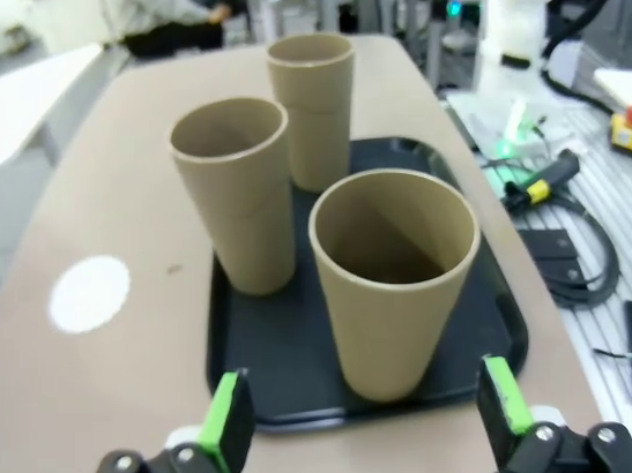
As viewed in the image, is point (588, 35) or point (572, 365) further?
point (588, 35)

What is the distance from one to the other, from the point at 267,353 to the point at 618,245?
0.583 m

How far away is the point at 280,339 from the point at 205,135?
0.177 m

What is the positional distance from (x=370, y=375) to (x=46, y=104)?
899 millimetres

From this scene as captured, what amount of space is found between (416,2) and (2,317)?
2.431m

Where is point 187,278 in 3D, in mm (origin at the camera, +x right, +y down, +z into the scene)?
(-125, 41, 398)

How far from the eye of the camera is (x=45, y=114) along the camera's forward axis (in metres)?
0.745

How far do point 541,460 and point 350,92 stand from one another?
14.56 inches

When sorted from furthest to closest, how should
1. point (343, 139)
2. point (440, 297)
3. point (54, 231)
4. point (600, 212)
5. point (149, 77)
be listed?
point (149, 77)
point (600, 212)
point (54, 231)
point (343, 139)
point (440, 297)

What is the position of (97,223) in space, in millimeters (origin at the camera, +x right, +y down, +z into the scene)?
(-266, -16, 466)

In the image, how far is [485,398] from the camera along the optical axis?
0.116m

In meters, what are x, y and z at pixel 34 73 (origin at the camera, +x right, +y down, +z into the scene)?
(-0.814, -0.465, 0.953)

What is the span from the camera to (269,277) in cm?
36.0

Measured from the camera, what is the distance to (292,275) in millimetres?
389

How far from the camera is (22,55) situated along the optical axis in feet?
12.505

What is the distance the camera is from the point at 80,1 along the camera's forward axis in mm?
2815

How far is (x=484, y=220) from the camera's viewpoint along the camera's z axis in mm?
419

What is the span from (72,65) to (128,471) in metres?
1.155

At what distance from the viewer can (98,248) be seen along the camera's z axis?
0.436m

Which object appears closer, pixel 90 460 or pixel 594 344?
pixel 90 460

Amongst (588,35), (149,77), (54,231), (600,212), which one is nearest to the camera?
(54,231)

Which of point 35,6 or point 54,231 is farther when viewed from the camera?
point 35,6

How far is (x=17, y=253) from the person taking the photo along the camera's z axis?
44.5 cm
